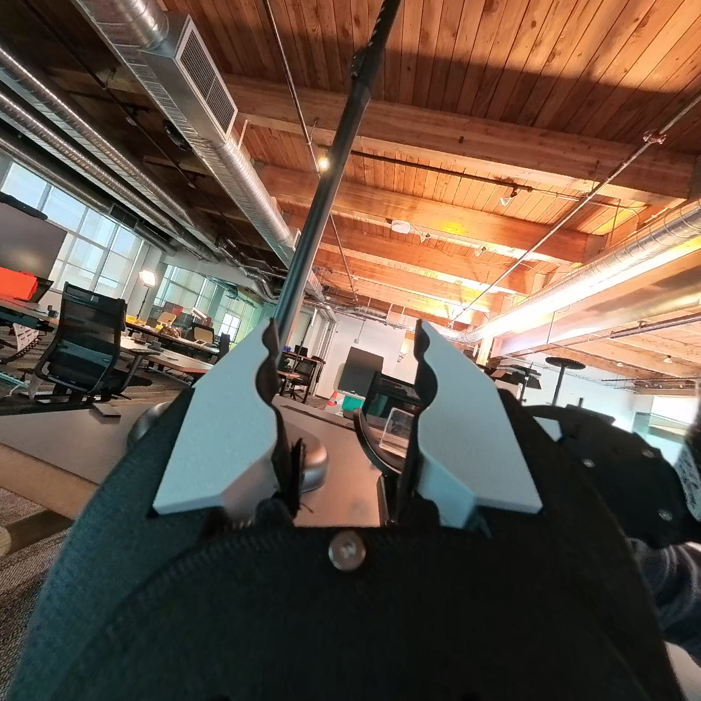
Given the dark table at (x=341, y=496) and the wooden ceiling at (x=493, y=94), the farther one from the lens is the wooden ceiling.
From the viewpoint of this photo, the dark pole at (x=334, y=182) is 0.4m away.
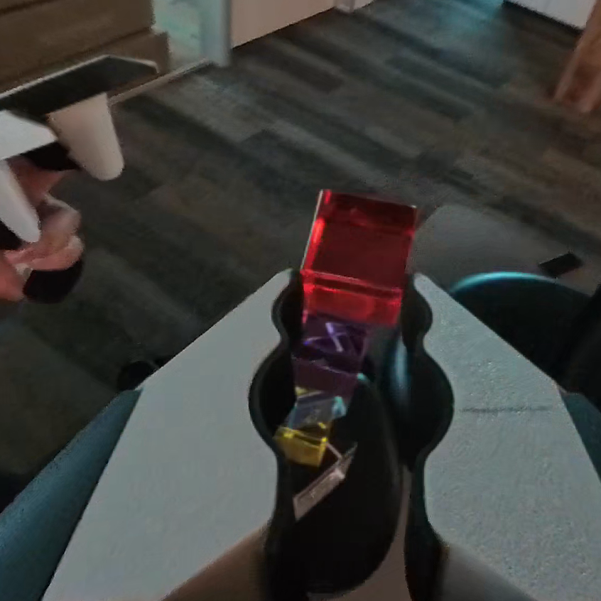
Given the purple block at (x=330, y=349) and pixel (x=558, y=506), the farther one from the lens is the purple block at (x=330, y=349).
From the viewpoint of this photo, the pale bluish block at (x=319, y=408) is 0.2m away.
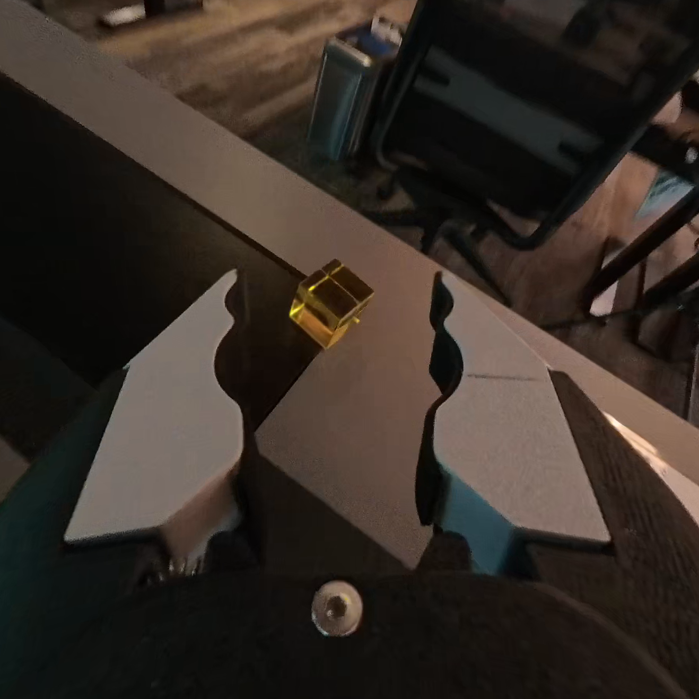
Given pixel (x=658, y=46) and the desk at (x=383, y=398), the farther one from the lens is pixel (x=658, y=46).
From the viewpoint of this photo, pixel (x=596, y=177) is 0.8m away.
